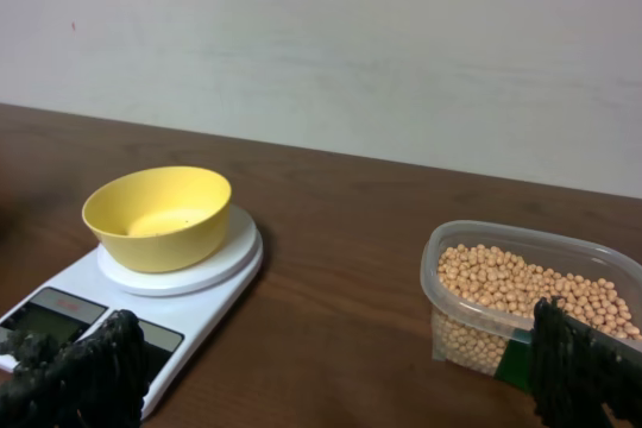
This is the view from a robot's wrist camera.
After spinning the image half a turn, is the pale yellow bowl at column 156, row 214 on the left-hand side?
no
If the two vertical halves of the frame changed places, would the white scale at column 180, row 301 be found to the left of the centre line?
no
